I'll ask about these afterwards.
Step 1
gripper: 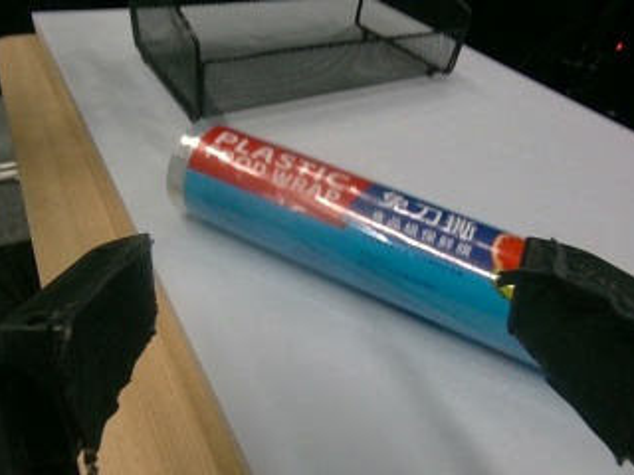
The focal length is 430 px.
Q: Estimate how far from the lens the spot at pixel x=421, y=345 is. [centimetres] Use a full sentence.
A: The range from the camera to the spot at pixel x=421, y=345 is 23.9 cm.
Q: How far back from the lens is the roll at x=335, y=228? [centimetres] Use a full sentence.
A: The estimated depth of the roll at x=335, y=228 from the camera is 22.6 cm.
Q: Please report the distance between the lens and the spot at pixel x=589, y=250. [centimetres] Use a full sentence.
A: Looking through the camera, the spot at pixel x=589, y=250 is about 32.4 cm away.
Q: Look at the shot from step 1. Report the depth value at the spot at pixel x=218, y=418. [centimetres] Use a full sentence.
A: The photo places the spot at pixel x=218, y=418 at a depth of 20.7 cm.
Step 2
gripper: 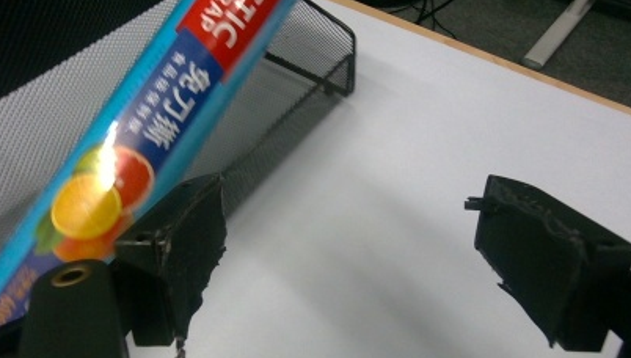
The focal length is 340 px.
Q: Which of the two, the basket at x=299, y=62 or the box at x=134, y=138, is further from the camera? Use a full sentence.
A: In this photo, of the basket at x=299, y=62 and the box at x=134, y=138, the more distant one is the basket.
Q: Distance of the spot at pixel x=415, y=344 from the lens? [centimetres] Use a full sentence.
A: The spot at pixel x=415, y=344 sits 21.3 cm from the camera.
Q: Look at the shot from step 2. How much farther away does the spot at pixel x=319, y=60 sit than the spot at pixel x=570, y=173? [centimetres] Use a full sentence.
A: The spot at pixel x=319, y=60 sits deeper in the scene than the spot at pixel x=570, y=173, by 6.7 cm.
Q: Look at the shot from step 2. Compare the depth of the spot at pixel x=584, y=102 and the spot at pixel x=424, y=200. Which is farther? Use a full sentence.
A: Of the pair the spot at pixel x=584, y=102 and the spot at pixel x=424, y=200, the one farther out is the spot at pixel x=584, y=102.
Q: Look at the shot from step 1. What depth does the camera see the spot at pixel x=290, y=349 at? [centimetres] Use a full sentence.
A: The distance from the camera to the spot at pixel x=290, y=349 is 22.3 cm.
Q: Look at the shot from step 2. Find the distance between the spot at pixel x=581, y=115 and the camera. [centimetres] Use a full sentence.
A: The depth of the spot at pixel x=581, y=115 is 30.2 cm.
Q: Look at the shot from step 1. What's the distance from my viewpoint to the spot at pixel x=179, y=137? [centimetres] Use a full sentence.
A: From the lens, the spot at pixel x=179, y=137 is about 34.4 cm away.
